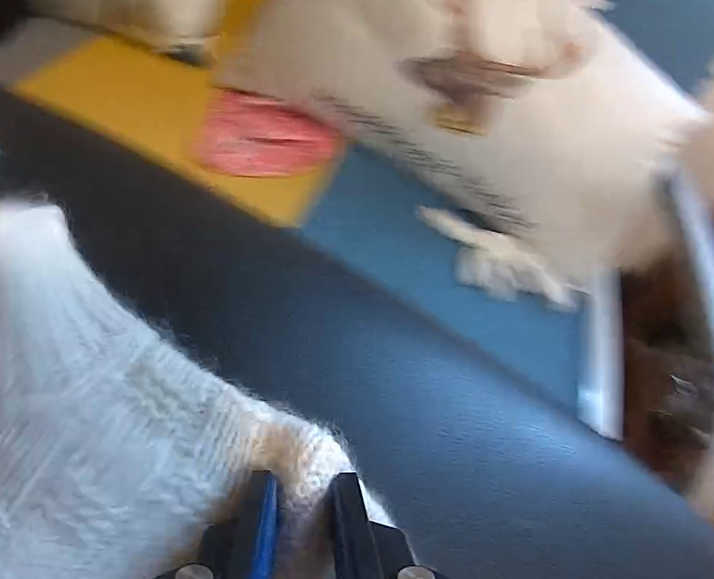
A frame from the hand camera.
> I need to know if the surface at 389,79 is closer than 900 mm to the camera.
yes
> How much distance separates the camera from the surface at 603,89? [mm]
roughly 431 mm
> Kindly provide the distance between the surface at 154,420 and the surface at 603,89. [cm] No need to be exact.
roughly 52 cm
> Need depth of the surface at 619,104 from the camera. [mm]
roughly 436 mm
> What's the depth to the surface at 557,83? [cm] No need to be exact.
roughly 43 cm
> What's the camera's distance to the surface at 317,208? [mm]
roughly 458 mm
